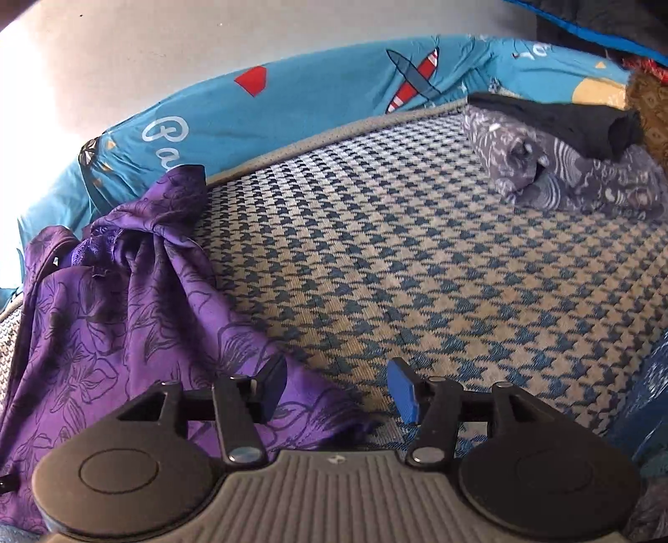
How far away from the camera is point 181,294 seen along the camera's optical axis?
0.837 feet

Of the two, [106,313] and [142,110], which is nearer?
[106,313]

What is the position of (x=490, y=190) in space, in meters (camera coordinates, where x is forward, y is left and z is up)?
(0.310, -0.176, 0.115)

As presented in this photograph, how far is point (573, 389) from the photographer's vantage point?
15.6 cm

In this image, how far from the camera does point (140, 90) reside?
1.379ft

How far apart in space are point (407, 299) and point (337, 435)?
0.406ft

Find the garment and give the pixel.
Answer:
(125, 334)

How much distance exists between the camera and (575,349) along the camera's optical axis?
0.169 metres

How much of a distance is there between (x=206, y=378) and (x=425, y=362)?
0.483 feet

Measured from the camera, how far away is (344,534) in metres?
0.038

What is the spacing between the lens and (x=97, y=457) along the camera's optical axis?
0.145 feet

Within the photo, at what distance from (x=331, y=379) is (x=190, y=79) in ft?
1.954

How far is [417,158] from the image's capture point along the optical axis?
39.1 cm

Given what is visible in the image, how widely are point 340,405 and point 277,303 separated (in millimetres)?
126

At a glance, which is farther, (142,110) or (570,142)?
(142,110)

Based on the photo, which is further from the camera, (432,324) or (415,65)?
(415,65)

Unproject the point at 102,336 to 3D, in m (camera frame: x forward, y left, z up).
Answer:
(0.266, 0.253, -0.048)

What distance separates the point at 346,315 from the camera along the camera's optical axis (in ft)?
0.780
